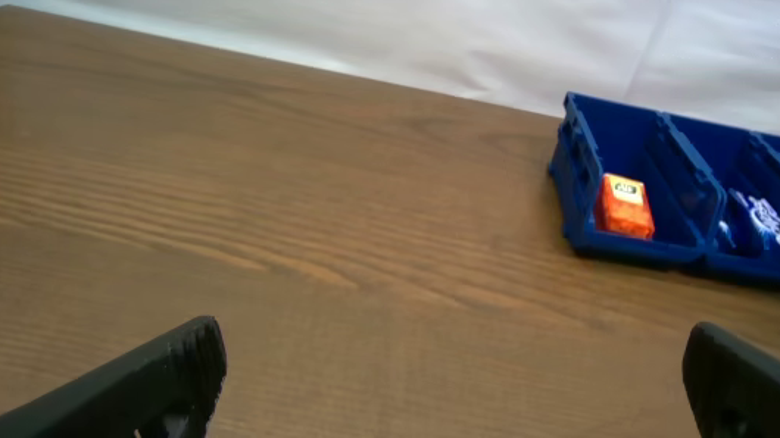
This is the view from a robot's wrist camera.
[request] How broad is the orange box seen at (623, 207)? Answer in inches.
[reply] 1.7 inches.
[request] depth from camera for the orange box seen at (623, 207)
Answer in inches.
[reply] 15.0 inches.
